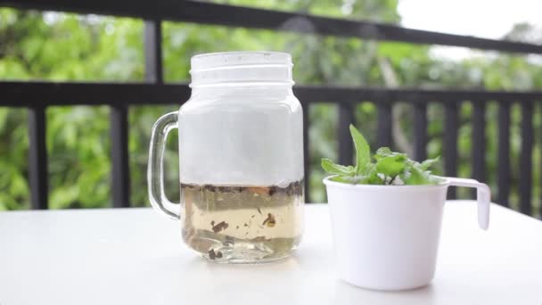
I'd like to know the width of the glass mason jar mug near 236,159. Roughly is fine.
Looks like 10 cm.

How far does the pale tea liquid near 242,221 sit from the glass mason jar mug near 236,159? Roughly is fine.
About 4 cm, straight-line.

Longest visible extent of the glass jar handle near 159,167? Roughly is fine.
It's 7 cm long.

